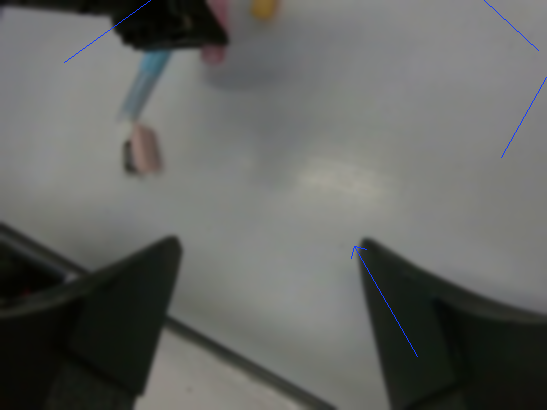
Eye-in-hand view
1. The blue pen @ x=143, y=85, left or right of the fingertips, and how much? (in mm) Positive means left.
166
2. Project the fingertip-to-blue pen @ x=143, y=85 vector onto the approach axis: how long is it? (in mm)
291
